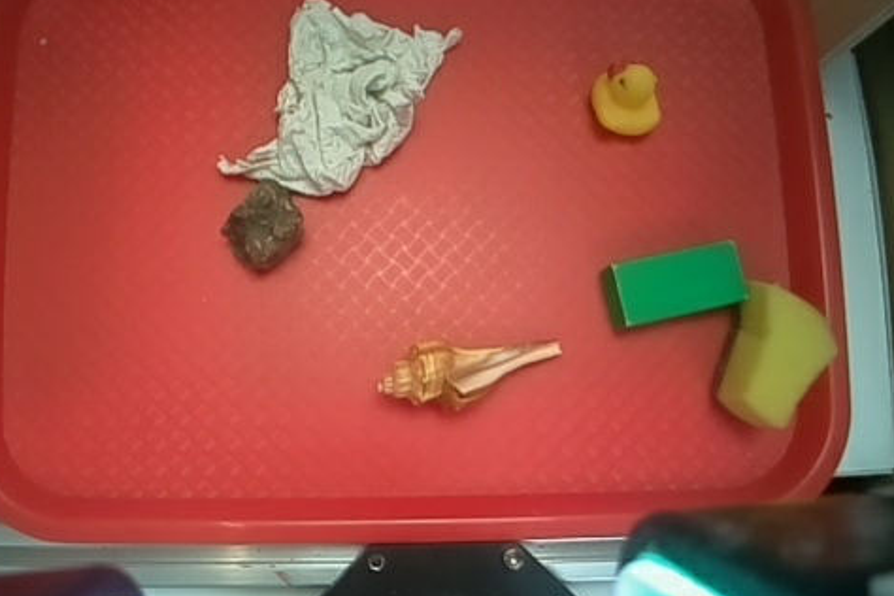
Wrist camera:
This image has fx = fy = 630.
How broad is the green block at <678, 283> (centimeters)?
Approximately 2.9 cm.

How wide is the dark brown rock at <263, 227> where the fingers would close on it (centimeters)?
About 3.6 cm.

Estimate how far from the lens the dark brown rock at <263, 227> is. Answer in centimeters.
It's 27.4 cm away.

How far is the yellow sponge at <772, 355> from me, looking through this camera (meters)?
I'd estimate 0.269 m.

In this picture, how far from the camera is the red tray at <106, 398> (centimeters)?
That's 27.6 cm.

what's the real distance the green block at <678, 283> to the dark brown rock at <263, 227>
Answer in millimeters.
They're about 188 mm apart.

